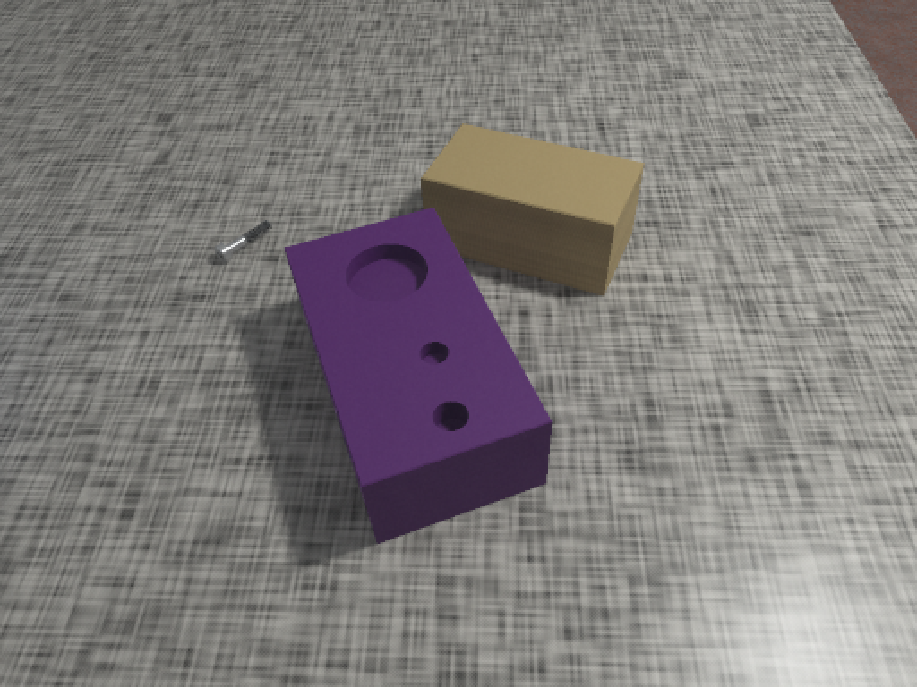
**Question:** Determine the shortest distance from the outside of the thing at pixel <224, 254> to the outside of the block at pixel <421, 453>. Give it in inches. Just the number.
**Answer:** 2.1

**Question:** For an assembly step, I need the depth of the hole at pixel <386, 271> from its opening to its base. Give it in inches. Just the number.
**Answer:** 0.3

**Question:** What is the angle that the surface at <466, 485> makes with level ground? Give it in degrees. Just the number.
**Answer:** 90

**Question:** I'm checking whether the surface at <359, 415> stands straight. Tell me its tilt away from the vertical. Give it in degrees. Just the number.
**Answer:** 90

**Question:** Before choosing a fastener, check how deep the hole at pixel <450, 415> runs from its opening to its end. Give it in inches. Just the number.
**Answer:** 0.4

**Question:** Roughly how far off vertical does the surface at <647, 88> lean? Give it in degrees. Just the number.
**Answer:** 90

